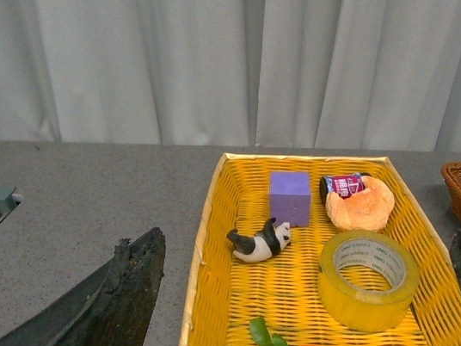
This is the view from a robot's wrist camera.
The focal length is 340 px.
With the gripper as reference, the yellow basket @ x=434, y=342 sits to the right.
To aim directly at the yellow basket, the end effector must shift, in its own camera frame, down.
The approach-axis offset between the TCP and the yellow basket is 142 mm.
